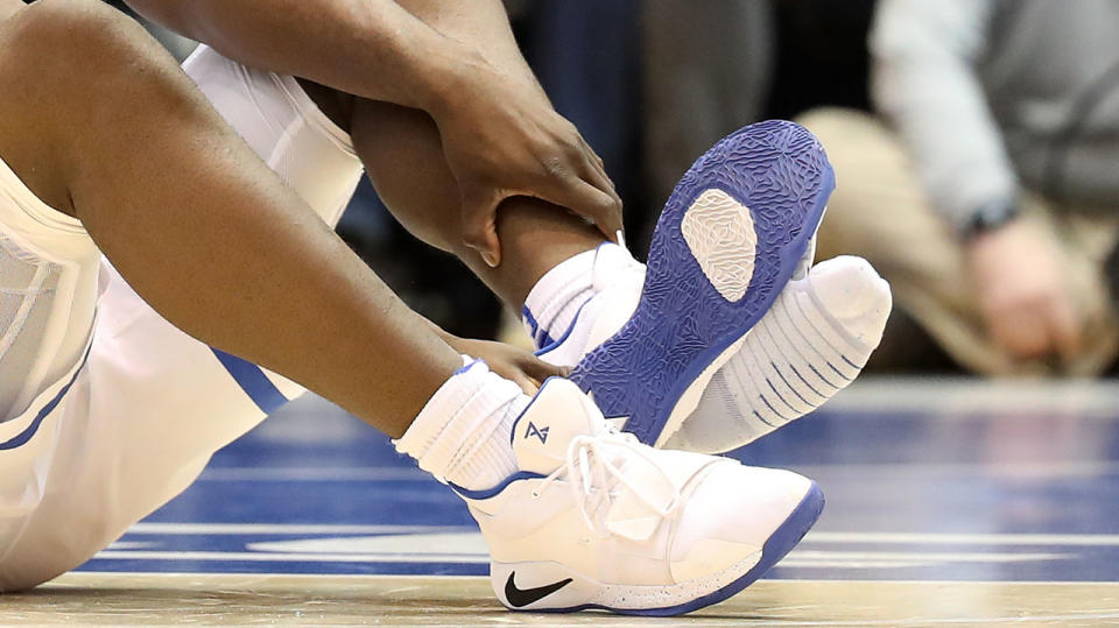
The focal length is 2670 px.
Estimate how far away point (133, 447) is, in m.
2.746
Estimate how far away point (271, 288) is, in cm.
235.0
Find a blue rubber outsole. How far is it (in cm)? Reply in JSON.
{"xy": [684, 288], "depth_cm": 251.5}
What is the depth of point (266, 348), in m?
2.376
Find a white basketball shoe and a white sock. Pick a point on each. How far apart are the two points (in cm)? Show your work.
White basketball shoe: pixel (627, 519), depth ≈ 239.9 cm
White sock: pixel (467, 429), depth ≈ 240.4 cm
Difference across the image ≈ 16.5 cm
Depth difference = 240.4 - 239.9 = 0.5 cm
Straight-line distance = sqrt(difference across the image^2 + depth difference^2) = sqrt(16.5^2 + 0.5^2) = 16.5 cm
